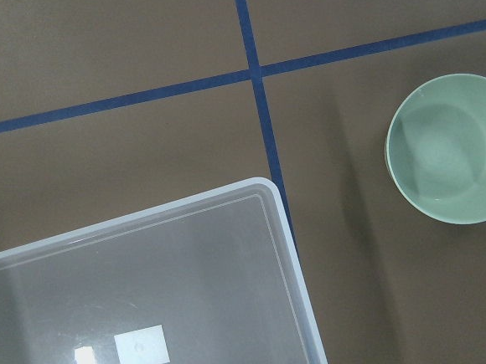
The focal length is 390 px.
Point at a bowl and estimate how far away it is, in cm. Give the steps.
Position in the image: (457, 149)
Edge pixels: (455, 74), (455, 223)
Size in pixels = 223 - 74 = 149 px
True size ≈ 12.1 cm
Distance from the camera = focal length × true size / size in pixels = 390 × 12.1 / 149 = 31.7 cm
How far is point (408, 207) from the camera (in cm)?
35.1
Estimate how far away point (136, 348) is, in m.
0.35
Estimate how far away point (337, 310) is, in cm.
35.0
